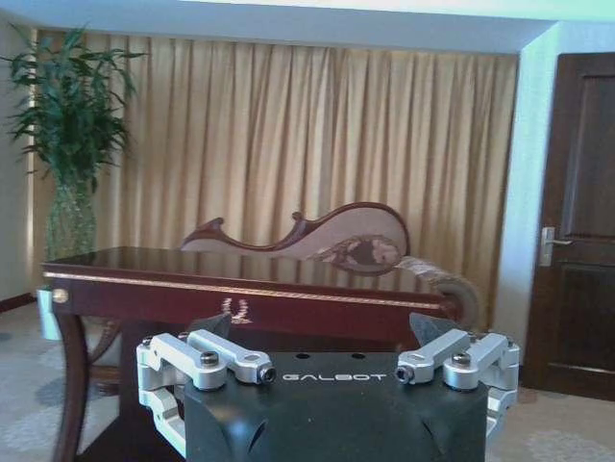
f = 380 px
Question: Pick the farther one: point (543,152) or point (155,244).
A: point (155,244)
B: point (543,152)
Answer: A: point (155,244)

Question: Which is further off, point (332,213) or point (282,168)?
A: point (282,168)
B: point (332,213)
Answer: A: point (282,168)

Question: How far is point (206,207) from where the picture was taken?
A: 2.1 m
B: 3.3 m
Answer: B: 3.3 m

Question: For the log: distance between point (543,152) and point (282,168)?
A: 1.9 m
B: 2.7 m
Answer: A: 1.9 m

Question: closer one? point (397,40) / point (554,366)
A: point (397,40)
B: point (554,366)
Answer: B: point (554,366)

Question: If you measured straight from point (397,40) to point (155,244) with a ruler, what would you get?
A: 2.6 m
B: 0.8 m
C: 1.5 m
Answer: A: 2.6 m

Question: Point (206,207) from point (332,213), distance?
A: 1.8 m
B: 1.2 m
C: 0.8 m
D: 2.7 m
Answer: B: 1.2 m

